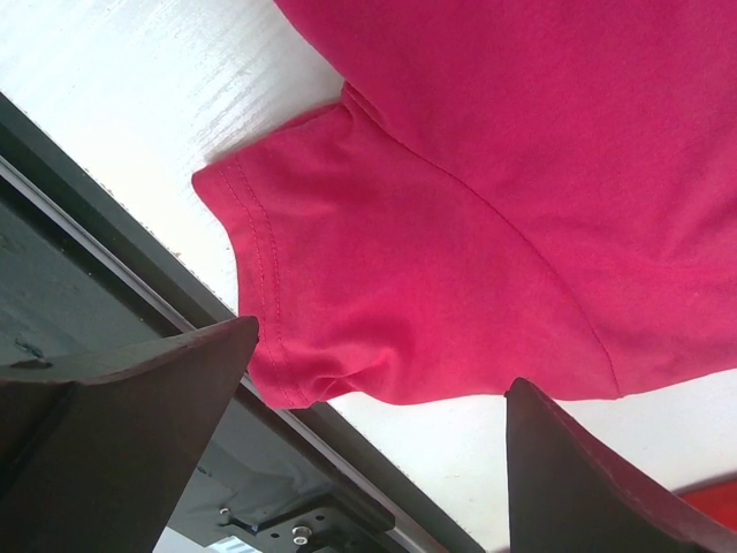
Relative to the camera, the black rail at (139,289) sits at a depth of 0.24 m.
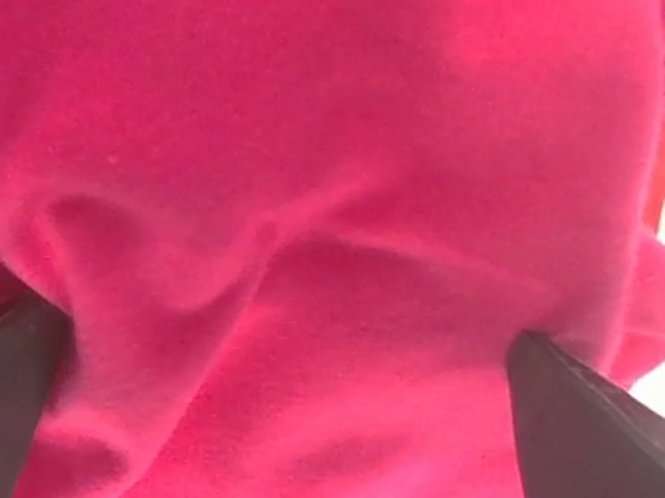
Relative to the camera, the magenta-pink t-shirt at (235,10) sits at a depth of 0.11 m.
